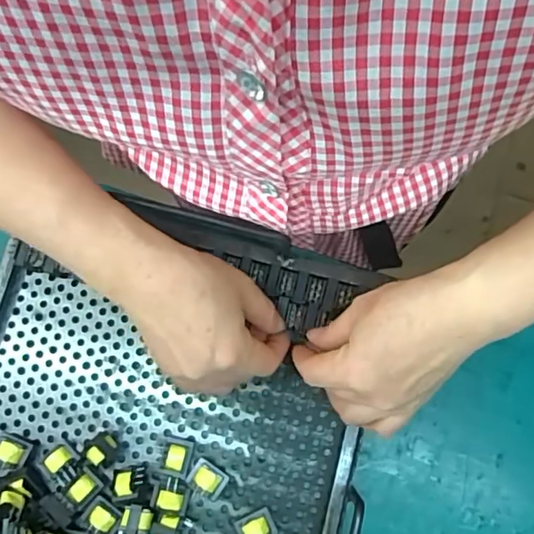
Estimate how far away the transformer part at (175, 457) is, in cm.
37.3
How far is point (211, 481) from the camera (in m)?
0.358
